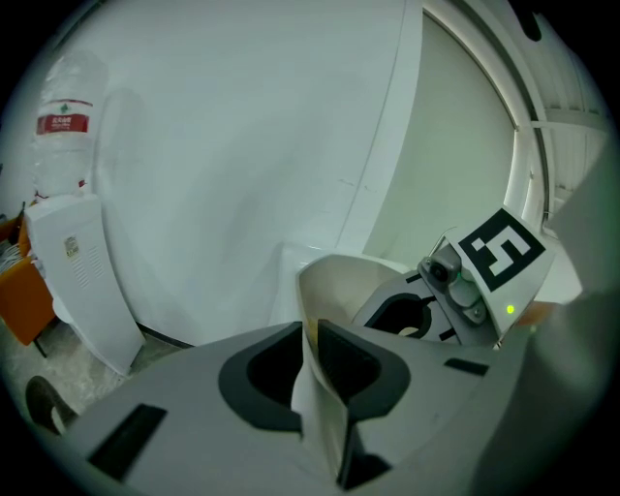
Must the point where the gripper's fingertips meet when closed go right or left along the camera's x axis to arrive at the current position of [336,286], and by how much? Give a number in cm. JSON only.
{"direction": "right", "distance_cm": 4.5}

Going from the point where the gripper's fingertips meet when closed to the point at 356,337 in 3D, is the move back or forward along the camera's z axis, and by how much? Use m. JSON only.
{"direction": "back", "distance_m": 0.035}

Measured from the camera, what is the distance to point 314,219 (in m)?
0.398

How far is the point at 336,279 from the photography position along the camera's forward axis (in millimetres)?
281

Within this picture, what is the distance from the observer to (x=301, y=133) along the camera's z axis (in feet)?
1.012

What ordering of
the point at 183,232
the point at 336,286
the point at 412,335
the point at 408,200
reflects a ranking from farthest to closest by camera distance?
the point at 408,200 > the point at 183,232 > the point at 336,286 > the point at 412,335

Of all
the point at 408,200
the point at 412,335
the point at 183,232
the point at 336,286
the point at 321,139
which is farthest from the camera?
the point at 408,200

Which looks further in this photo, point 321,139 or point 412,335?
point 321,139

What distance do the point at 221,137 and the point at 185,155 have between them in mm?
114

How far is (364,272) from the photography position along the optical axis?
1.018 feet

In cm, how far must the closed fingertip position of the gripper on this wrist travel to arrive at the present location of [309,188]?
33.0

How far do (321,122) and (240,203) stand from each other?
11.62 inches

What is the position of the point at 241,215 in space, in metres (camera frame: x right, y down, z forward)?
(-0.182, -0.088, 0.368)

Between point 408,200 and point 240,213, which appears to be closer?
point 240,213

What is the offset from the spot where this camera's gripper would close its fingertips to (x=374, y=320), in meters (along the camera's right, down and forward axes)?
(0.057, 0.018, 0.021)

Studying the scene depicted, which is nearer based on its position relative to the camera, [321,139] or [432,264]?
[432,264]

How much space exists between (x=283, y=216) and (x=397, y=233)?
20.79 inches

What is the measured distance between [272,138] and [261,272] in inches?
14.85

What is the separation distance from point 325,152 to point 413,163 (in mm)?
446

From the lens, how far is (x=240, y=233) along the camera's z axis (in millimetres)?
386

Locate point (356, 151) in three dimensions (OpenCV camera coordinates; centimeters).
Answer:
(12.4, -25.8, 33.9)

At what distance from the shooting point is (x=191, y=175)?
0.306 metres

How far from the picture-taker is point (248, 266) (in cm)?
42.7

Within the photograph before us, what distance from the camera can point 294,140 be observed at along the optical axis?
31.4cm

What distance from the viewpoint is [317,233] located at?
1.363 ft

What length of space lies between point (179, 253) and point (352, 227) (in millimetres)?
551

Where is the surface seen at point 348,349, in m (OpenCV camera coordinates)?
(0.022, 0.056, 0.071)
